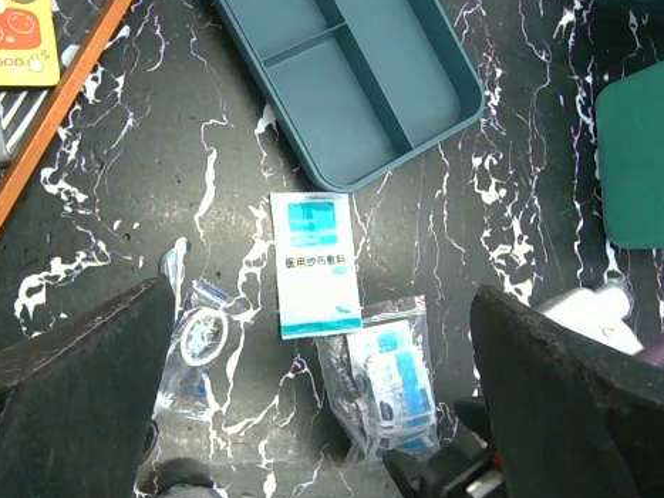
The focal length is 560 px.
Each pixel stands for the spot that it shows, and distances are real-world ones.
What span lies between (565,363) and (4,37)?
0.361m

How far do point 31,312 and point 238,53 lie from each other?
8.61 inches

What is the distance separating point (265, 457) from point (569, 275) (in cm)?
29.0

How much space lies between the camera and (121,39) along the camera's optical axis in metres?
0.363

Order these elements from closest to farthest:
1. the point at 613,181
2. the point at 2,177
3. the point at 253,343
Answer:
the point at 2,177, the point at 253,343, the point at 613,181

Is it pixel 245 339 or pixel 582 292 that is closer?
pixel 245 339

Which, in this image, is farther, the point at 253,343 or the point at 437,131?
the point at 437,131

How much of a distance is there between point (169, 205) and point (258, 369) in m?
0.126

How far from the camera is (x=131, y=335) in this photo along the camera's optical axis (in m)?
0.120

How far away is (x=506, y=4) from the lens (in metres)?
0.471

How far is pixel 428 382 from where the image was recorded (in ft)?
1.365

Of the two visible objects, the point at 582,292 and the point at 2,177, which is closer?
the point at 2,177

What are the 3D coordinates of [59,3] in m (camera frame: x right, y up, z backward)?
(-0.177, 0.159, -0.349)

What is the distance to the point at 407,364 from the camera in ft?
1.355

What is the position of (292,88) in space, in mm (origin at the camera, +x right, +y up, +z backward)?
(-29, 116, -400)

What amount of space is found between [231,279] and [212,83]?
0.448ft

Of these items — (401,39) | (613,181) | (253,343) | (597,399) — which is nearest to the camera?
(597,399)

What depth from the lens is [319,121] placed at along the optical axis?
405 millimetres

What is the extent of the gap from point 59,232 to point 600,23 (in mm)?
491

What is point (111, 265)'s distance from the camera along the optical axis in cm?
35.5

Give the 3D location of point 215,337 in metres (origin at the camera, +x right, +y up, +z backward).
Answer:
(-0.076, -0.058, -0.368)

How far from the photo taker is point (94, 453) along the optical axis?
102 mm

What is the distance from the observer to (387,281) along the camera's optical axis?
0.420 m
